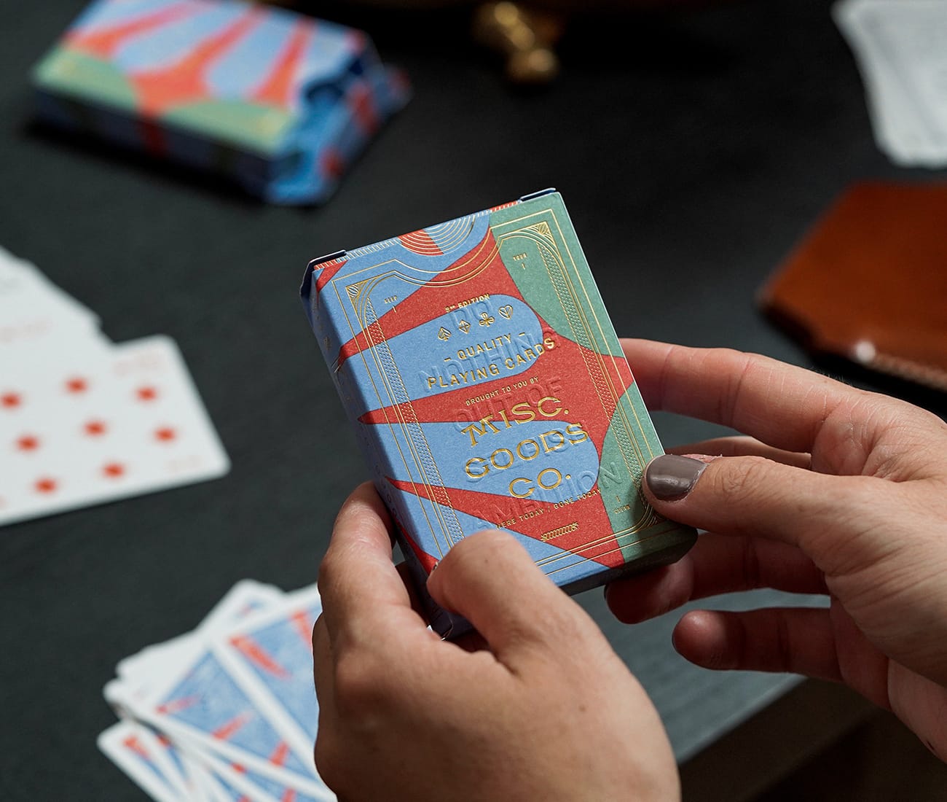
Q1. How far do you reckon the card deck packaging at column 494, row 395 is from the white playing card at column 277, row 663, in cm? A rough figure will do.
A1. The segment joining the card deck packaging at column 494, row 395 and the white playing card at column 277, row 663 has a length of 15 cm.

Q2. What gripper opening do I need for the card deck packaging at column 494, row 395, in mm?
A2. The estimated width of the card deck packaging at column 494, row 395 is 67 mm.

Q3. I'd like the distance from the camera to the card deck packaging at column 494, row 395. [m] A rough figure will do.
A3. Measured from the camera, the card deck packaging at column 494, row 395 is 0.38 m away.

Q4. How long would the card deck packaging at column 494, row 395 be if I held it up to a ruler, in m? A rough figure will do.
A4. The true length of the card deck packaging at column 494, row 395, not its pixel size, is 0.10 m.

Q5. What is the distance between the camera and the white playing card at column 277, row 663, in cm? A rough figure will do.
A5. Measured from the camera, the white playing card at column 277, row 663 is 48 cm away.

